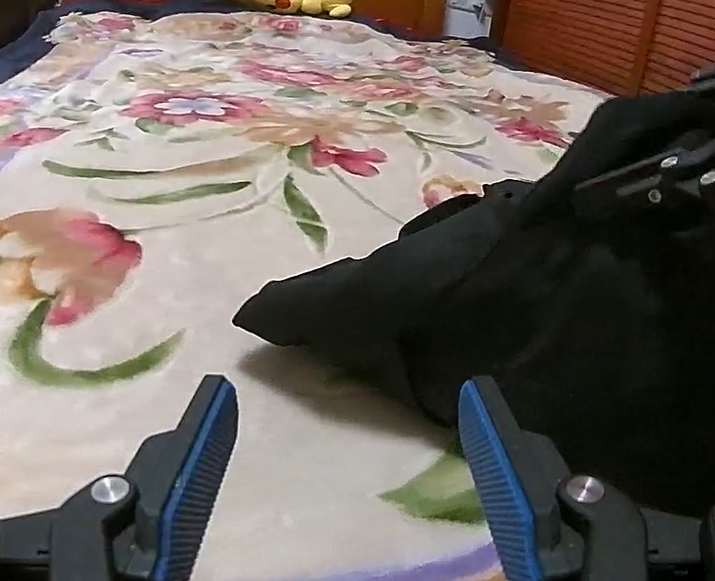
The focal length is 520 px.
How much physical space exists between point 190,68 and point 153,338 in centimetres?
79.4

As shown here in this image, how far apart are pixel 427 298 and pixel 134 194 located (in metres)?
0.303

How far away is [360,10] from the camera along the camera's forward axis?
1.734 metres

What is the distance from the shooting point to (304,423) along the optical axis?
0.238 metres

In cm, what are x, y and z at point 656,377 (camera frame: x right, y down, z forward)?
(11.0, 3.4, 16.9)

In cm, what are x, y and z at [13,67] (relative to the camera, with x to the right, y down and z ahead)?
(-68.5, -43.1, 80.2)

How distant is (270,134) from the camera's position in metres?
0.601

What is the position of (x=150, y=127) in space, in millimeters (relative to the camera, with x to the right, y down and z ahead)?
(-248, -192, 568)

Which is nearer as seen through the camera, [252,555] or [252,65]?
[252,555]

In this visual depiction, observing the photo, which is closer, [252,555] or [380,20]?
[252,555]

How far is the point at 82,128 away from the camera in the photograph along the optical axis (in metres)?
0.544

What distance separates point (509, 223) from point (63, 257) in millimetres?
288

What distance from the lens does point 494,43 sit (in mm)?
1669

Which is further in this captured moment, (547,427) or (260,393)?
(260,393)

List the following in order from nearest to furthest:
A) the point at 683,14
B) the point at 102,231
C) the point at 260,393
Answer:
1. the point at 260,393
2. the point at 102,231
3. the point at 683,14

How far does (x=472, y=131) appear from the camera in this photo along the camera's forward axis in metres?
0.744

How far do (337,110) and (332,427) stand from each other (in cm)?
60.4

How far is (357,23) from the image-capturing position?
5.085 feet

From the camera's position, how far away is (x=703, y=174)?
13.3 cm

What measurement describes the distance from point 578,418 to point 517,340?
0.137ft

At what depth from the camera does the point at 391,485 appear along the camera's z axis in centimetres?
21.1

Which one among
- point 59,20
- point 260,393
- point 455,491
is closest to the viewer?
point 455,491

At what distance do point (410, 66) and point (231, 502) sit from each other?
4.046 feet
